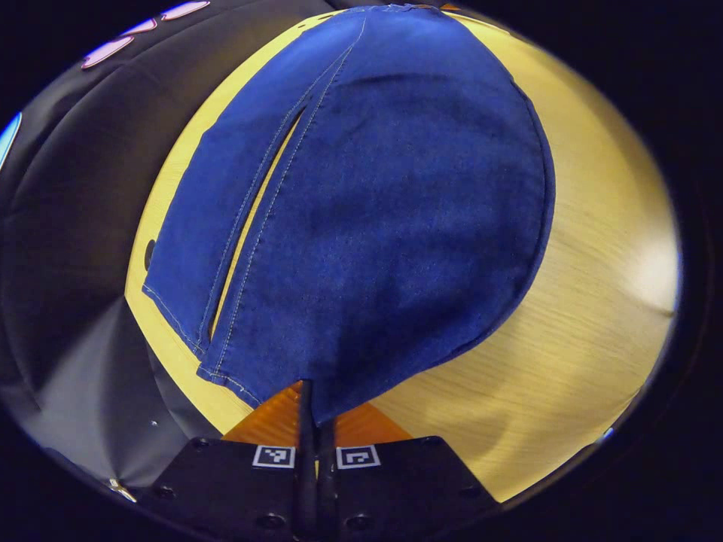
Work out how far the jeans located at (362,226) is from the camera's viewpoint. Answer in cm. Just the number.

13.8

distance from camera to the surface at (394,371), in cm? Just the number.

11.5

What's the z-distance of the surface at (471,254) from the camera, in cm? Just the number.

11.3

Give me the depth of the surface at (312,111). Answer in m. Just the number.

0.165

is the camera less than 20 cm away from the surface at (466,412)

Yes.

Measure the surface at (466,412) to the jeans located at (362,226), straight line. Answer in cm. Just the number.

13.8

